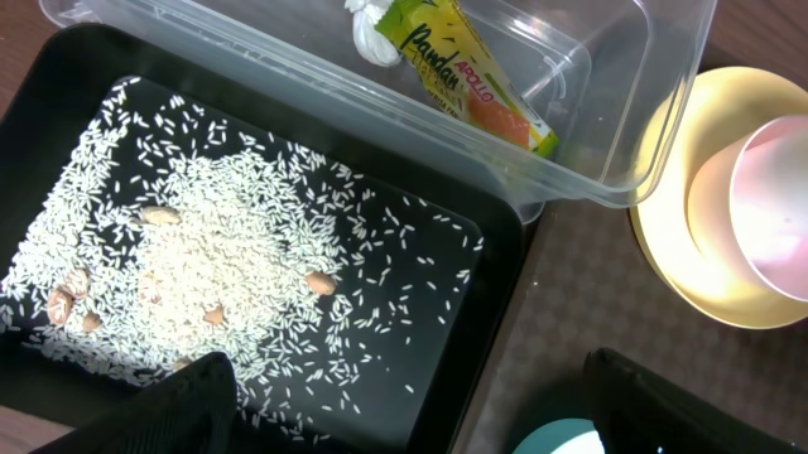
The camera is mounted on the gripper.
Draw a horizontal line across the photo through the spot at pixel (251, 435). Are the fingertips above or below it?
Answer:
above
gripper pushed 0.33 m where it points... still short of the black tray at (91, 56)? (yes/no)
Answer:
no
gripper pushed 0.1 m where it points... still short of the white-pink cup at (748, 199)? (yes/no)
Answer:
yes
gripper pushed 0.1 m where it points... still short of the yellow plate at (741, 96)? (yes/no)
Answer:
yes
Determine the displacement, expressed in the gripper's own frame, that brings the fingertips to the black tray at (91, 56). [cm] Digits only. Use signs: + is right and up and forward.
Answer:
[-17.0, 5.9, 16.8]
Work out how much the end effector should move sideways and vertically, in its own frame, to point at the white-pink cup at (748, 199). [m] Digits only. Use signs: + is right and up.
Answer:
[0.241, -0.036]
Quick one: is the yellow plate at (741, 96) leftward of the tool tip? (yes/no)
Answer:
no
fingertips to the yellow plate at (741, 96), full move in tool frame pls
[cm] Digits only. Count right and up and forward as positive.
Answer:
[25.5, 2.6, 25.0]
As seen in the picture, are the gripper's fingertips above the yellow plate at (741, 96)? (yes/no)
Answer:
no
